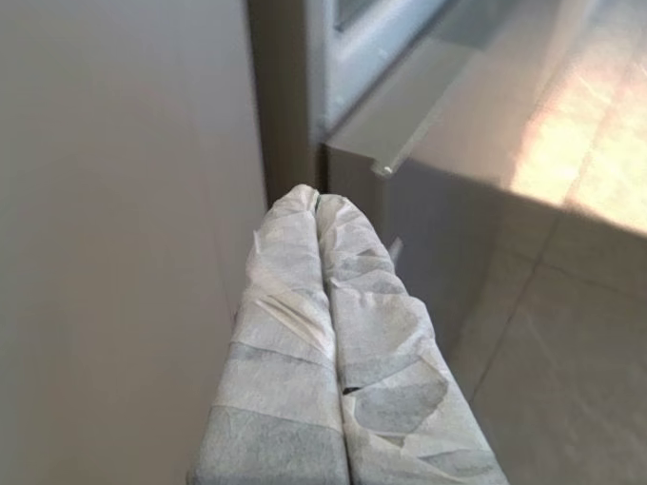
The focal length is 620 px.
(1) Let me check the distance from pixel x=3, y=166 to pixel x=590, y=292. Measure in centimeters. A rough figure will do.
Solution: around 133 centimeters
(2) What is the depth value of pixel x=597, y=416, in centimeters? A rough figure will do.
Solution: around 119 centimeters
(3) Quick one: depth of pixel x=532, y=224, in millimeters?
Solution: around 1497 millimeters
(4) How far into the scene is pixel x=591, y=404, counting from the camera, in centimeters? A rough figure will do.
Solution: around 121 centimeters
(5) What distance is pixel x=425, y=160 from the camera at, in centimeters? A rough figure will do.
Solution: around 54 centimeters
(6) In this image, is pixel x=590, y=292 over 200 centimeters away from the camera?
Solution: no
